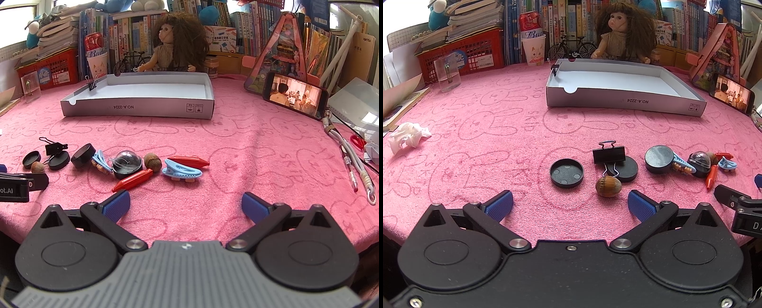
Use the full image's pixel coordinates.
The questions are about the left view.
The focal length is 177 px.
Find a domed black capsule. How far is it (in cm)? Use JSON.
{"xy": [127, 164], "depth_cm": 17.5}
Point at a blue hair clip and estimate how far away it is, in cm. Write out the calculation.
Position in the image: (181, 173)
Endpoints: (165, 167), (197, 178)
Size in pixels = √((197 − 165)² + (178 − 167)²) = 34 px
True size ≈ 3.4 cm
Distance from the camera = focal length × true size ÷ size in pixels = 177 × 3.4 ÷ 34 = 17.7 cm
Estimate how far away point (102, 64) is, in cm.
51.7
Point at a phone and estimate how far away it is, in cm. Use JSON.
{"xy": [294, 95], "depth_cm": 35.6}
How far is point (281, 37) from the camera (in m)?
0.33
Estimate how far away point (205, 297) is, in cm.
3.4
